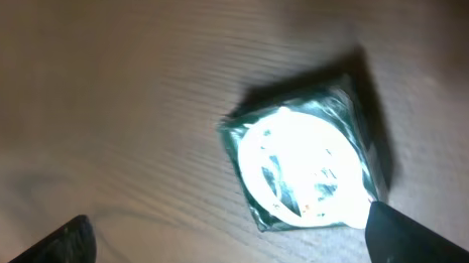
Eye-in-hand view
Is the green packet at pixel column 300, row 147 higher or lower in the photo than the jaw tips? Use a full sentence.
In the photo, the green packet at pixel column 300, row 147 appears higher than the jaw tips.
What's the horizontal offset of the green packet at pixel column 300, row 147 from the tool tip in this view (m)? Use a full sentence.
The side offset from the fingertips to the green packet at pixel column 300, row 147 works out to 0.033 meters right.
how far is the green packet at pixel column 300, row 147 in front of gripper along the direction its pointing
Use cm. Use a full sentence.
The axial distance from the jaws to the green packet at pixel column 300, row 147 is 5.0 centimeters.
